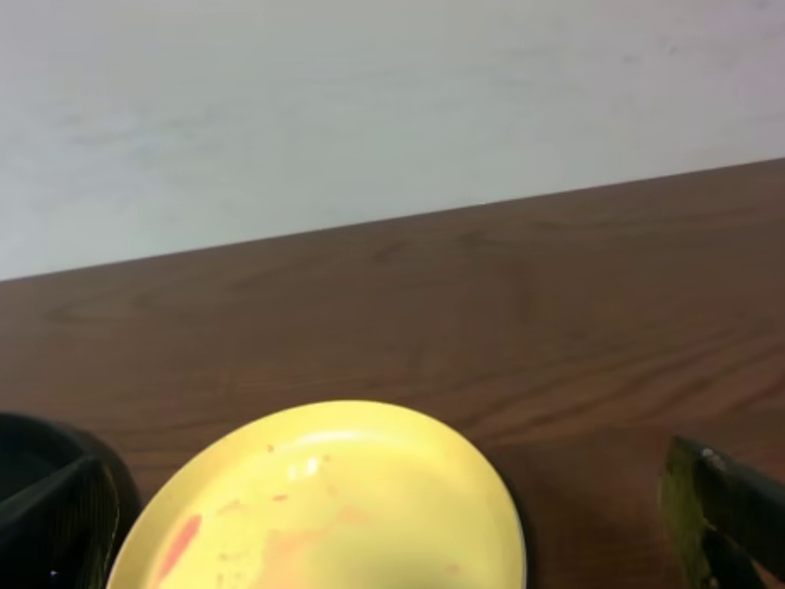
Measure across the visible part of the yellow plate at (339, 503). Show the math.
Real span: about 18.7 cm
Opposite edges: (152, 500), (511, 500)
Span in pixels = 511 - 152 = 359 px
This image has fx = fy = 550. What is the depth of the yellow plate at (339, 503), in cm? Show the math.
Depth = focal length * real span / span in pixels = 550 * 18.7 / 359 = 28.6 cm
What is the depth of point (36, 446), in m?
0.369
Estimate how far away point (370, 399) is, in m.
0.383
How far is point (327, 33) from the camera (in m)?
0.537
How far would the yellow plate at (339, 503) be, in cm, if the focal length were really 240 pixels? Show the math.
Depth = focal length * real span / span in pixels = 240 * 18.7 / 359 = 12.5 cm
